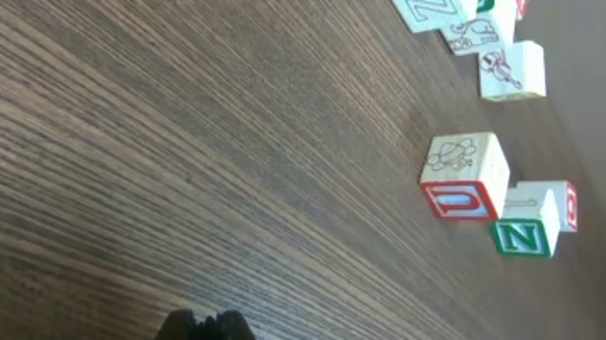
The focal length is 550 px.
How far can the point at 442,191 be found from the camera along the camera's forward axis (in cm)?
27.0

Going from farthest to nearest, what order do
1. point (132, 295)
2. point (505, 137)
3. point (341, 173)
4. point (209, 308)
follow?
point (505, 137) > point (341, 173) > point (209, 308) > point (132, 295)

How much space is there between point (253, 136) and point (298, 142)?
0.083ft

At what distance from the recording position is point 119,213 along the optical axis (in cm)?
13.2

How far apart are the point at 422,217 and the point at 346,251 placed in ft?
0.231

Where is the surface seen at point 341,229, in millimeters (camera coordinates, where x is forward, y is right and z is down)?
(216, 13, 22)

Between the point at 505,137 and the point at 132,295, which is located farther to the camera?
the point at 505,137

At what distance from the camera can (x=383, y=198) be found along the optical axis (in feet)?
0.803

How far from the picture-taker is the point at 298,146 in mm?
196

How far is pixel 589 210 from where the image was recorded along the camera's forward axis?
594mm

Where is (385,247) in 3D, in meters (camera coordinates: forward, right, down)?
(0.244, 0.034, 0.033)

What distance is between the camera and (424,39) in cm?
28.8

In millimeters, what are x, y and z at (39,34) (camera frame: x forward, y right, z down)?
(115, -59, -31)

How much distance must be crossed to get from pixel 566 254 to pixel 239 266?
16.35 inches

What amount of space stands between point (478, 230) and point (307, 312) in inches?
6.76

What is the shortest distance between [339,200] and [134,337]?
4.04 inches

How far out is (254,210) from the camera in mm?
175

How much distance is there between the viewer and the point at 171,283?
5.73 inches

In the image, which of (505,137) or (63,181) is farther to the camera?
(505,137)

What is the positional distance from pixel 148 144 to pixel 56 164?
0.028 meters

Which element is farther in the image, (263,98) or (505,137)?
(505,137)

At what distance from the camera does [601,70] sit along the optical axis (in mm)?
456

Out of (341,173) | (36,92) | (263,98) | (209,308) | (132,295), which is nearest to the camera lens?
(36,92)
